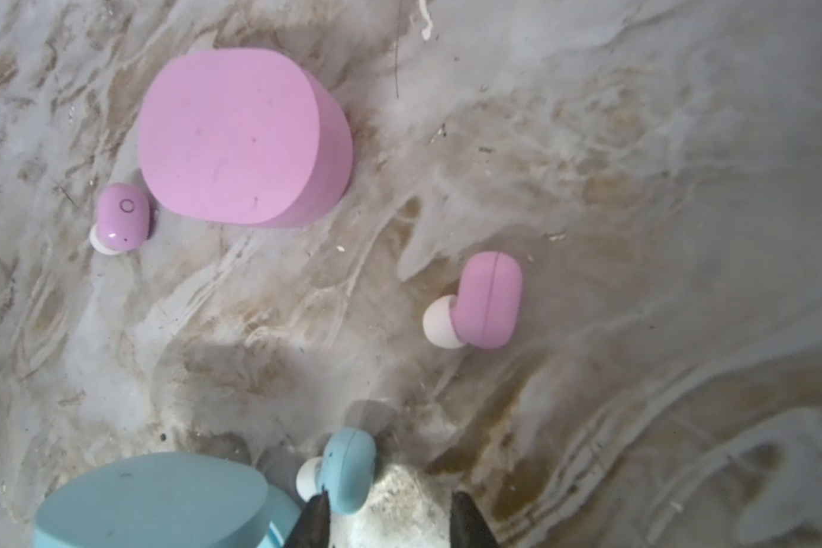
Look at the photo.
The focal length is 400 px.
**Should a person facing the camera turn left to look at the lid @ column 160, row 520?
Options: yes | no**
no

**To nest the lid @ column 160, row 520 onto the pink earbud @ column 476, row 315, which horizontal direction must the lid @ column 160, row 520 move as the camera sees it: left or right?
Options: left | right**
right

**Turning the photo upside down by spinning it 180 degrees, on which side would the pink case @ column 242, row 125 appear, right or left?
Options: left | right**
right

